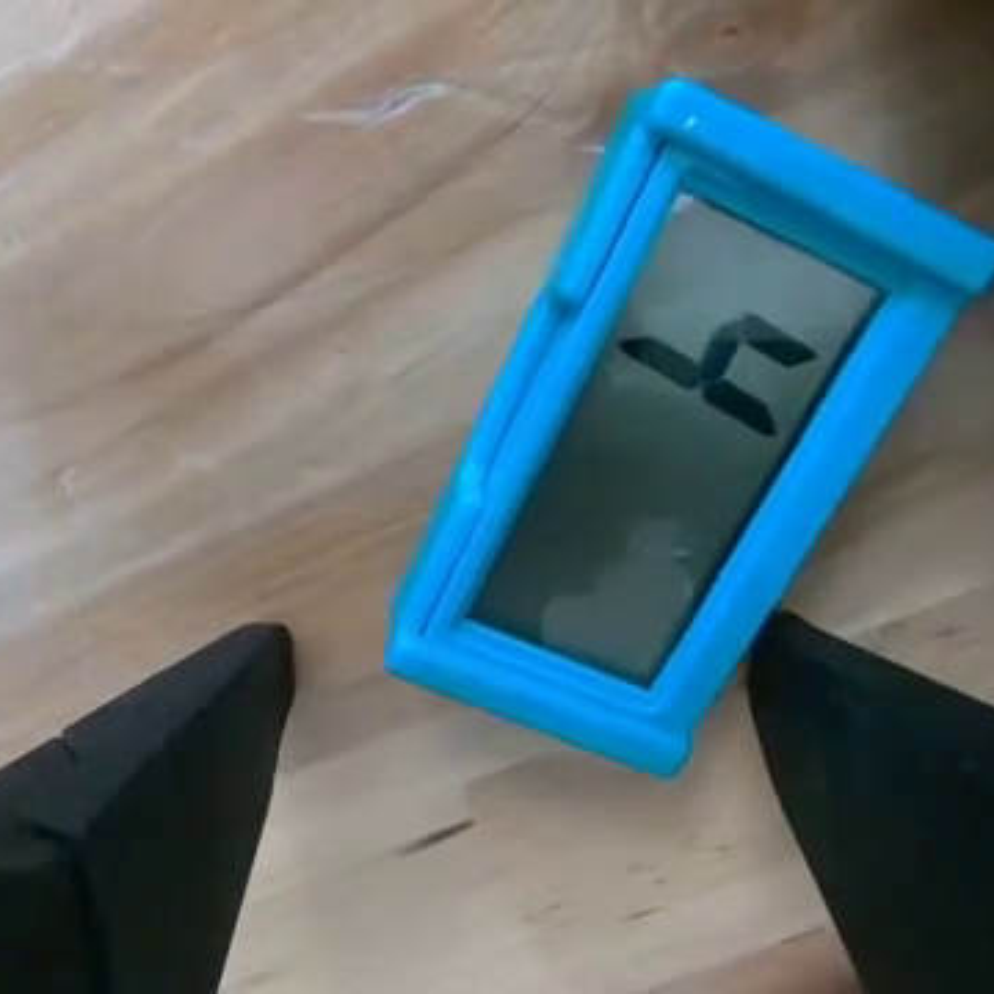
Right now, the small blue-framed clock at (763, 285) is 5.0 cm from the gripper tips.
